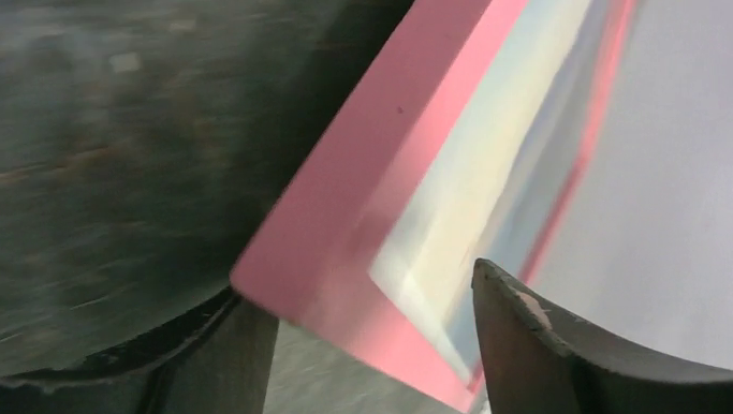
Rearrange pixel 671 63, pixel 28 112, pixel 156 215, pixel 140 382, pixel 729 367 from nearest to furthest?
pixel 140 382 → pixel 28 112 → pixel 156 215 → pixel 729 367 → pixel 671 63

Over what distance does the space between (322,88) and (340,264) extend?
0.061 meters

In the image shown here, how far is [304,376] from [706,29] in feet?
2.210

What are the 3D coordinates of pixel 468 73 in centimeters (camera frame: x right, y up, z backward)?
(3.1, 4.0, -13.9)

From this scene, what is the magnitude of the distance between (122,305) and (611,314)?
65.1 cm

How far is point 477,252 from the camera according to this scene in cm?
35.2

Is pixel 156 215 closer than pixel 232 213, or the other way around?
pixel 156 215

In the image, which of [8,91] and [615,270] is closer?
[8,91]

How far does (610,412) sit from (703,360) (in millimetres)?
662

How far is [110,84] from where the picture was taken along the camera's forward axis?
0.312 ft

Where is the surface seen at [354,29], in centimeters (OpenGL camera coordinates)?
(-0.4, 5.7, -15.0)

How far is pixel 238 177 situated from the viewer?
13.2 cm

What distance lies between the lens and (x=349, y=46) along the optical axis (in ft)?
0.495

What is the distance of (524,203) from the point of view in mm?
430

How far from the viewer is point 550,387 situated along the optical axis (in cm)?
8.0

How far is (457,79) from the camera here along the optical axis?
134 millimetres

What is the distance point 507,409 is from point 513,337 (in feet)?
0.065

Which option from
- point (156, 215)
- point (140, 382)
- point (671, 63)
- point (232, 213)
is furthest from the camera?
point (671, 63)

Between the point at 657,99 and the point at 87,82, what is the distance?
688 millimetres

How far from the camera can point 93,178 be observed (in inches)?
3.90

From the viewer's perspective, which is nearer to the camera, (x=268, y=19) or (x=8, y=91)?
(x=8, y=91)

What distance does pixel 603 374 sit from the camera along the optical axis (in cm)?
6.2

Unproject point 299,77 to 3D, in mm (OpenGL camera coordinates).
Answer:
(-19, 38, -138)
